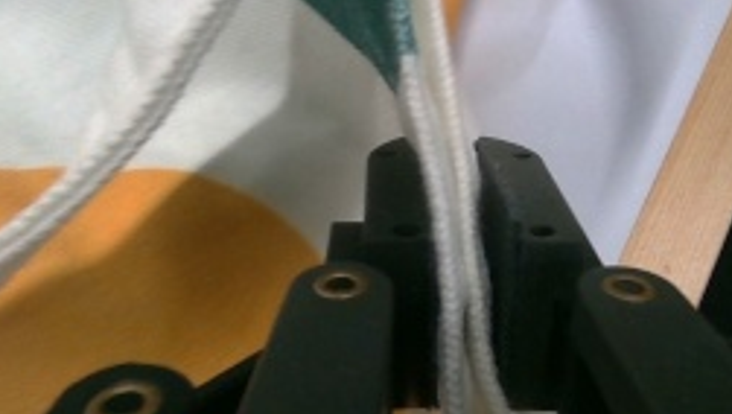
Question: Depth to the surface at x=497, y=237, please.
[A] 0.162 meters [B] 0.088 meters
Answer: B

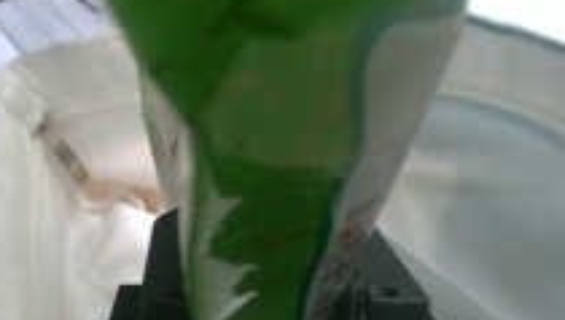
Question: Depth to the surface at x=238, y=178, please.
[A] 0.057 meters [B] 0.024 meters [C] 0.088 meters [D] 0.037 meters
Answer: A

